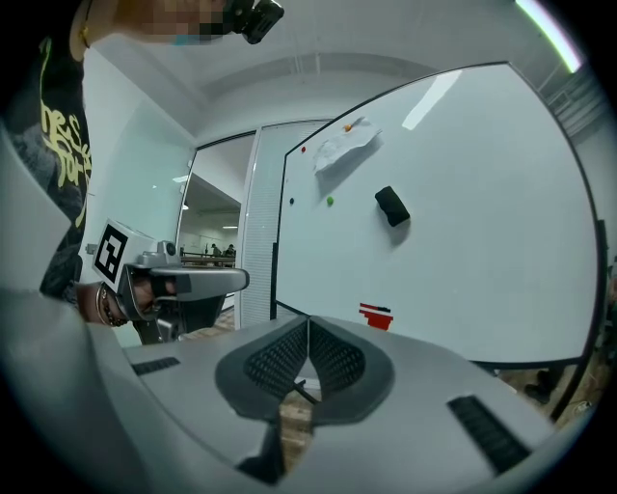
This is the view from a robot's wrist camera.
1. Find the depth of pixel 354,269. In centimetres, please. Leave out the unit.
39
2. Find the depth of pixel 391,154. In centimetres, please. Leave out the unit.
33
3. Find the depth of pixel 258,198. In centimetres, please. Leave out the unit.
100
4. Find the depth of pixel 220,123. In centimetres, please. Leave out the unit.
113
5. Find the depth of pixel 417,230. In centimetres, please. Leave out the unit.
28
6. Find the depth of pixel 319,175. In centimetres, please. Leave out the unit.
54
